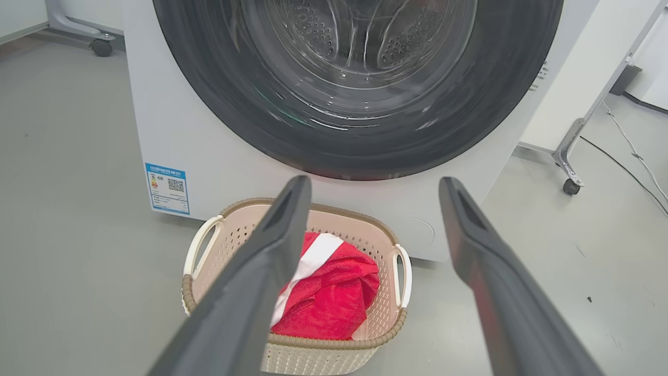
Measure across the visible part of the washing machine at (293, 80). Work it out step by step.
Physical size ≈ 55.5 cm
Edge pixels: (131, 80), (532, 80)
Apparent size = 532 - 131 = 401 px
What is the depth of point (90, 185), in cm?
55.3
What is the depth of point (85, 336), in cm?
36.7
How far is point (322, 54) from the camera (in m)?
0.458
